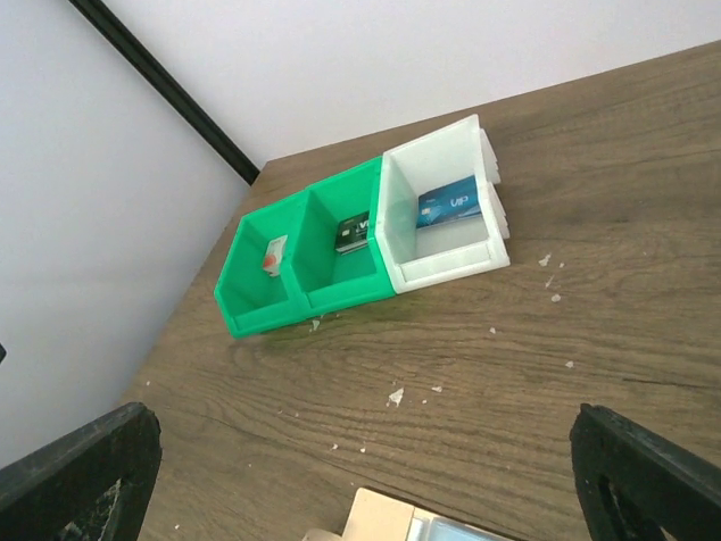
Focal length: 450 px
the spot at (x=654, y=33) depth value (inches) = 19.4
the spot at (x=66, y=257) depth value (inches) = 27.5
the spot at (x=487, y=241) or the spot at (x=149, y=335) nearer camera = spot at (x=487, y=241)
